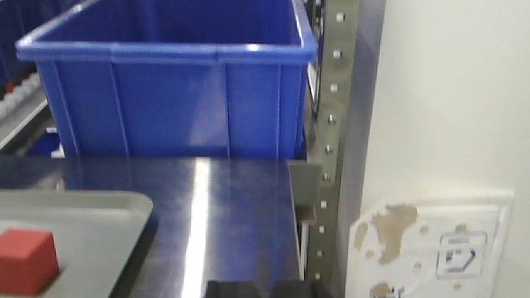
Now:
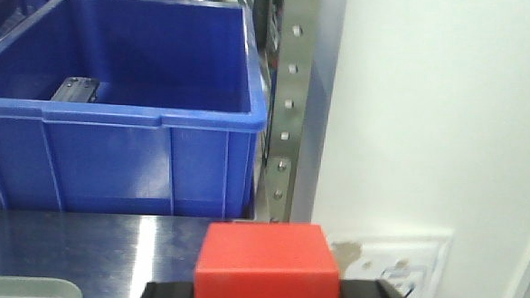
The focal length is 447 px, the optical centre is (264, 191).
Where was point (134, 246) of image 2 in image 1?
[195, 178]
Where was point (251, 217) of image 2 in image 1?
[304, 159]
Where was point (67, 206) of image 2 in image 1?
[133, 152]
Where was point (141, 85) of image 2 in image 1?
hidden
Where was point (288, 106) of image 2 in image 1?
[337, 57]
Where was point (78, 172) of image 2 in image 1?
[142, 117]
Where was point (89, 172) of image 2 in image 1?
[153, 116]
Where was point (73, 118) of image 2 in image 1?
[138, 58]
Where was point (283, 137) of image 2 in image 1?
[333, 89]
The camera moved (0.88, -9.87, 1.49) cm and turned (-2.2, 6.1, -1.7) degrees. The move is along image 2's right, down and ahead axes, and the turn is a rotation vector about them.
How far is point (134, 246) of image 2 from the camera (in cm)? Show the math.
Match in image 1: (195, 178)
Lens distortion: small
Without the rotation = (195, 178) rotated by (2.2, -6.1, 1.7) degrees = (146, 157)
Disparity in y = 157 − 246 = -89 px
Pixels from centre = 157 − 191 = -34 px
Depth = (focal length × move down − pixels from centre × move ahead) ÷ disparity = (447 × (-9.87) − (-34) × 1.49) ÷ (-89) = (-4411.89 − (-50.66)) ÷ (-89) = -4361.23 ÷ (-89) = 49.0 cm
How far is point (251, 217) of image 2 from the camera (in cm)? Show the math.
Match in image 1: (304, 159)
Lens distortion: small
Without the rotation = (304, 159) rotated by (2.2, -6.1, 1.7) degrees = (258, 142)
Disparity in y = 142 − 217 = -75 px
Pixels from centre = 142 − 191 = -49 px
Depth = (focal length × move down − pixels from centre × move ahead) ÷ disparity = (447 × (-9.87) − (-49) × 1.49) ÷ (-75) = (-4411.89 − (-73.01)) ÷ (-75) = -4338.88 ÷ (-75) = 57.9 cm
